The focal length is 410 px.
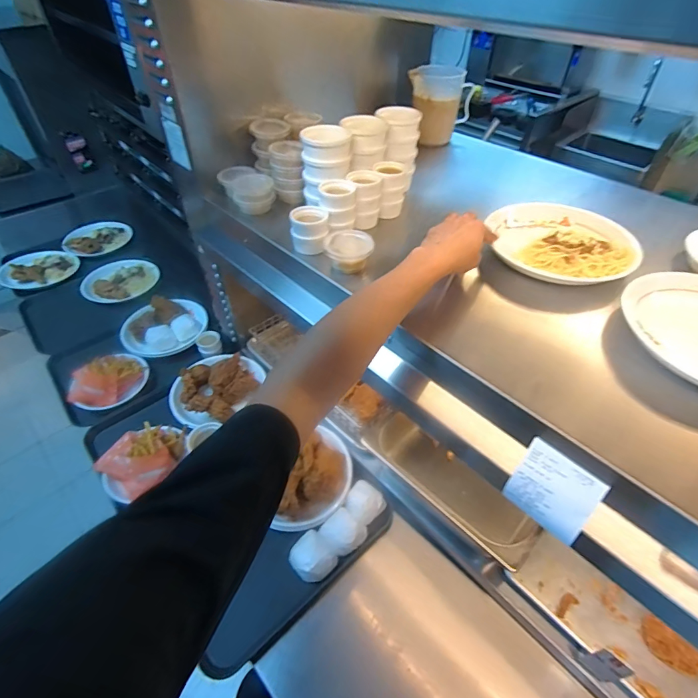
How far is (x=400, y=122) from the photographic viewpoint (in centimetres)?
71.4

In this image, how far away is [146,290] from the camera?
4.006ft

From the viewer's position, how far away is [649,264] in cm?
64.3

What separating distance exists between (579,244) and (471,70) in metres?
2.109

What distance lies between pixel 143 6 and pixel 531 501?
0.855 metres

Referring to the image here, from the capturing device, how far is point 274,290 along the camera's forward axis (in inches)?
31.39

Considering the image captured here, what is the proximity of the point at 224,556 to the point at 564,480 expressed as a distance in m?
0.344

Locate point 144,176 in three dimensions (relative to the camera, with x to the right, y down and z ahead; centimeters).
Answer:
(-71.9, -60.9, 143.8)

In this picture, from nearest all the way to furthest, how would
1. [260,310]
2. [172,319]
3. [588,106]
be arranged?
[260,310], [172,319], [588,106]

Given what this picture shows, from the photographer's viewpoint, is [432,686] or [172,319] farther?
[172,319]

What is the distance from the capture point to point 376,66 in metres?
1.036

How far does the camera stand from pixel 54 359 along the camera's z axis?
1.089 metres

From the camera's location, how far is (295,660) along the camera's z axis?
0.650m

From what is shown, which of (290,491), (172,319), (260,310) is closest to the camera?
(290,491)

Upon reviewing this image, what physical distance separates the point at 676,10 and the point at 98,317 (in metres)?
1.816

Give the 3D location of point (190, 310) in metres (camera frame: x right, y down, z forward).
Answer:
(-0.444, -0.107, 1.145)

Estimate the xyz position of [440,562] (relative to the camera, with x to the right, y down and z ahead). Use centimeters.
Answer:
(17.0, 39.7, 75.8)

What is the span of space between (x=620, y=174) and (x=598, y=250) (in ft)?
5.744

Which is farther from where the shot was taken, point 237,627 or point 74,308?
point 74,308

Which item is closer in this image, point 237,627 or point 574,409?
point 574,409

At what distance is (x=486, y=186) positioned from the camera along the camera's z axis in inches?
39.33

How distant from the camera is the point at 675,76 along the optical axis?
5.877ft

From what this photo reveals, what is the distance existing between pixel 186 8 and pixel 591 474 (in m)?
1.569
